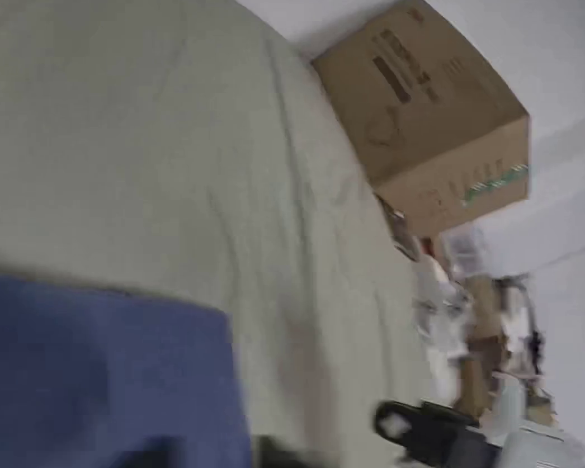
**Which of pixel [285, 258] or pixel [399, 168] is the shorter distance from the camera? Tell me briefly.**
I'd say pixel [285, 258].

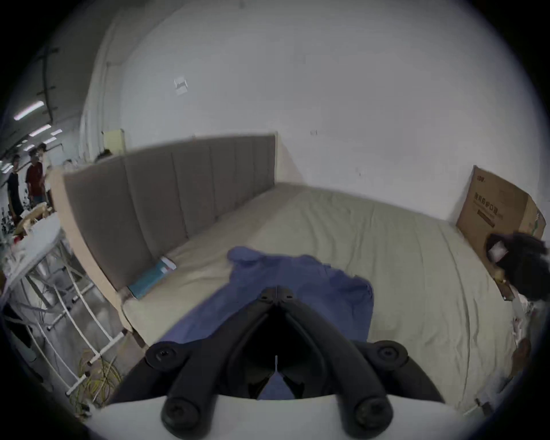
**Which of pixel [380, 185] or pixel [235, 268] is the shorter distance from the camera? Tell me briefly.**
I'd say pixel [235, 268].

